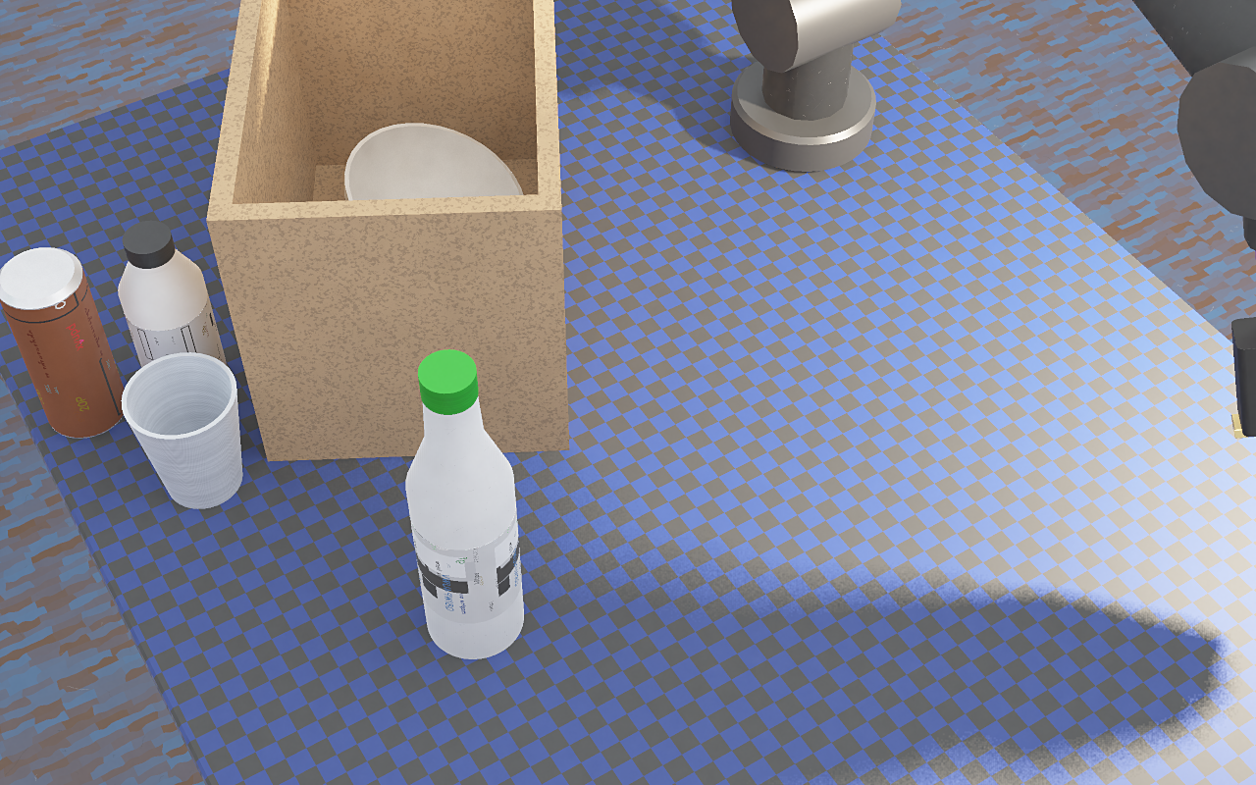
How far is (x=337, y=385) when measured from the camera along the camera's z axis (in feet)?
3.469

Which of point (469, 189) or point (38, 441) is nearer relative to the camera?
point (38, 441)

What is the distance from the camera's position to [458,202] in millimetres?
956

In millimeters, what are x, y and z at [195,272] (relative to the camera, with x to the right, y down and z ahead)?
(-278, -77, 1078)

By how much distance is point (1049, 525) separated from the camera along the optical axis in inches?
42.62

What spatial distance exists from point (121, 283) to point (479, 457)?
1.046 feet

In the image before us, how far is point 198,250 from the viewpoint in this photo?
123.9 centimetres

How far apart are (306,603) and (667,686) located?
0.755ft

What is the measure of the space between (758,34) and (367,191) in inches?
12.19

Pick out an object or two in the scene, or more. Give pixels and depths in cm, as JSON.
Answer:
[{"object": "bottle", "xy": [165, 297], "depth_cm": 106.0}]

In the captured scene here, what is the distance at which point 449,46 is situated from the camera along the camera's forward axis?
3.990ft

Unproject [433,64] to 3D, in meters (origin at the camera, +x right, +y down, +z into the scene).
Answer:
(-0.142, -0.240, 1.227)

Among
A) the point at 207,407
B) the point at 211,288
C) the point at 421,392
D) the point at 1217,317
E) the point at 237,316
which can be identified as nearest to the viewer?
the point at 421,392

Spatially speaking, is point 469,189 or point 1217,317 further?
point 1217,317

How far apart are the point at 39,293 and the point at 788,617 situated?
50.0 centimetres

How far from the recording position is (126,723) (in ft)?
6.238

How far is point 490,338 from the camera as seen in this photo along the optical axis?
1031mm

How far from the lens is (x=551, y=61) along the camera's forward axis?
103.8 centimetres
